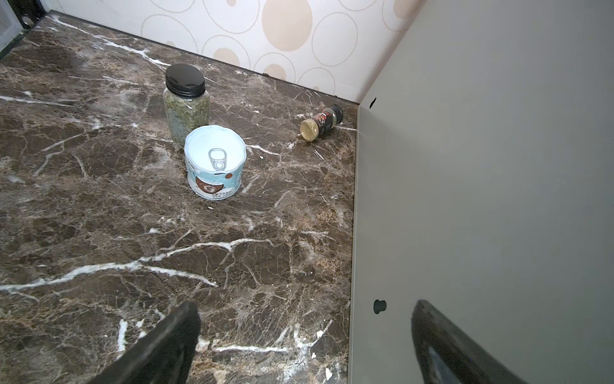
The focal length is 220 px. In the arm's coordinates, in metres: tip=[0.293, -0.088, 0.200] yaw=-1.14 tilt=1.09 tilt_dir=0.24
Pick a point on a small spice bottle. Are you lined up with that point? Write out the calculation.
Small spice bottle: at (320, 123)
Spot straight below the gripper: (242, 336)
Offset right in the image ≈ 0.093 m
Offset up in the image ≈ 0.330 m
Image right, in the arm's axes = (cos(yaw), sin(yaw)) = (cos(-1.14), sin(-1.14)) = (0.418, -0.909)
Image up, in the arm's axes = (-sin(yaw), cos(yaw)) = (0.909, 0.418)
Move = offset right × image right + offset up × image up = 0.093 × (0.418, -0.909) + 0.330 × (0.909, 0.418) = (0.339, 0.053) m
Target = tip + move = (0.293, -0.088) + (0.339, 0.053) = (0.632, -0.035) m
Distance to move = √(0.339² + 0.053²) = 0.343 m
Lined up (within 0.02 m)? 0.343 ≥ 0.02, so no
